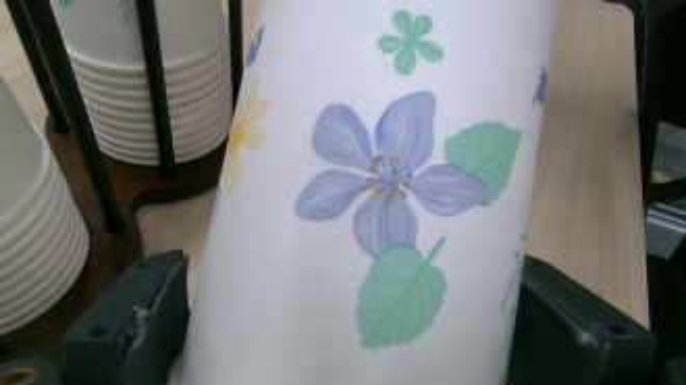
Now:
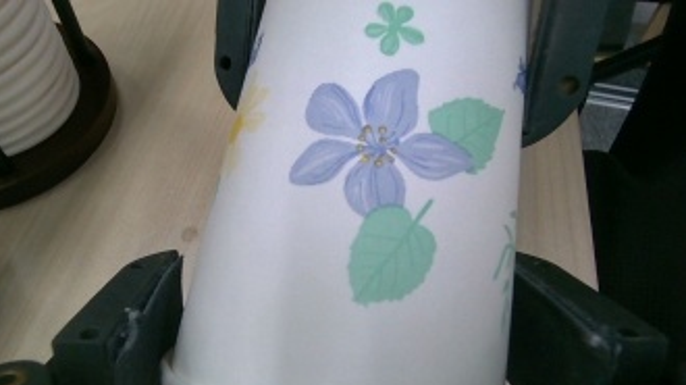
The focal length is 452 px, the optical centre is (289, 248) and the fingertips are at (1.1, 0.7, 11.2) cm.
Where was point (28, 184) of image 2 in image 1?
[182, 188]
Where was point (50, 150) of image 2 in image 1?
[206, 165]
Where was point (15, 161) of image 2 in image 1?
[179, 168]
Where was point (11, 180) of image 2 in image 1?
[173, 181]
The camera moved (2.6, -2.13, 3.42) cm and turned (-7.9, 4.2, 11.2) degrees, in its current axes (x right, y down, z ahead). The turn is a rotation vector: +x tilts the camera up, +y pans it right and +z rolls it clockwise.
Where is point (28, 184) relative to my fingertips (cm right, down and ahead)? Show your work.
Same point in image 1: (182, 188)
Lens distortion: small
With the camera's turn undone = (182, 188) rotated by (7.9, -4.2, -11.2) degrees = (127, 148)
Disparity in x = 127 - 28 = 99 px
Pixels from centre = 127 - 289 = -162 px
Depth = (focal length · move right - pixels from centre · move ahead) / disparity = (452 · 2.6 - (-162) · 3.42) / 99 = (1175.2 - (-554.04)) / 99 = 1729.24 / 99 = 17.5 cm
Right of the camera = (x - centre x) · depth / focal length = (28 - 289) · 17.5 / 452 = -10.1 cm
Down from the camera = (y - centre y) · depth / focal length = (184 - 248) · 17.5 / 452 = -2.5 cm
Offset = (right, down, depth) - fingertips = (-10.1, -2.5, 17.5) - (1.1, 0.7, 11.2) = (-11.2, -3.2, 6.3) cm
Would closing now pinch that exact spot? no
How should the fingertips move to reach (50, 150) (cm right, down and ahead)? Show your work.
Same point in image 1: (206, 165)
Lens distortion: small
With the camera's turn undone = (206, 165) rotated by (7.9, -4.2, -11.2) degrees = (146, 119)
Disparity in x = 146 - 50 = 96 px
Pixels from centre = 146 - 289 = -143 px
Depth = (focal length · move right - pixels from centre · move ahead) / disparity = (452 · 2.6 - (-143) · 3.42) / 96 = (1175.2 - (-489.06)) / 96 = 1664.26 / 96 = 17.3 cm
Right of the camera = (x - centre x) · depth / focal length = (50 - 289) · 17.3 / 452 = -9.1 cm
Down from the camera = (y - centre y) · depth / focal length = (150 - 248) · 17.3 / 452 = -3.8 cm
Offset = (right, down, depth) - fingertips = (-9.1, -3.8, 17.3) - (1.1, 0.7, 11.2) = (-10.2, -4.5, 6.1) cm
Would closing now pinch that exact spot? no
